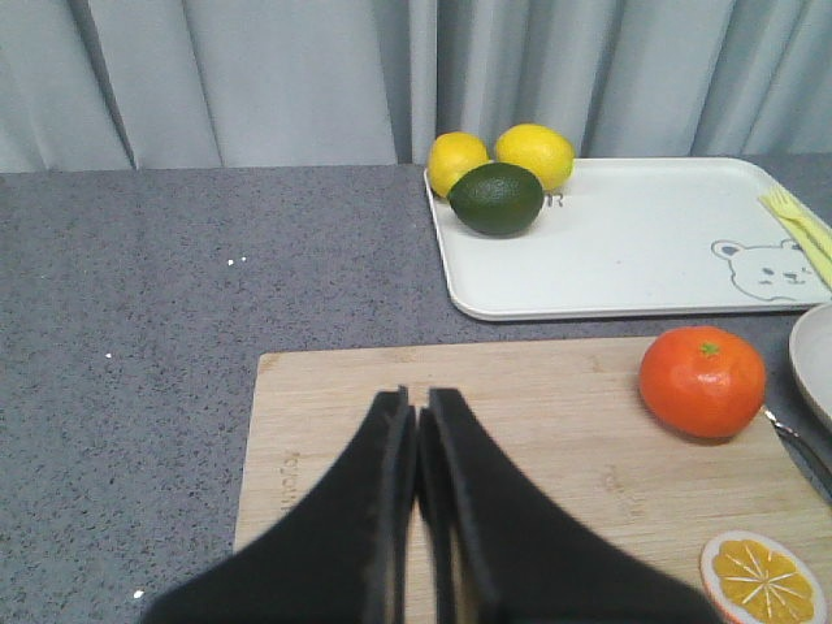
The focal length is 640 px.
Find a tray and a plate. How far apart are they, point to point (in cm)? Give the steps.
Tray: at (651, 237), depth ~ 59.1 cm
Plate: at (810, 341), depth ~ 48.0 cm
Offset across the image ~ 11.5 cm
Depth offset = 59.1 - 48.0 = 11.1 cm
Total distance = sqrt(offset across the image**2 + depth offset**2) = sqrt(11.5**2 + 11.1**2) = 16.0 cm
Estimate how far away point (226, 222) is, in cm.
58.3
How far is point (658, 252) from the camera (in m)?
0.572
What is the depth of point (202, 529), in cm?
34.7
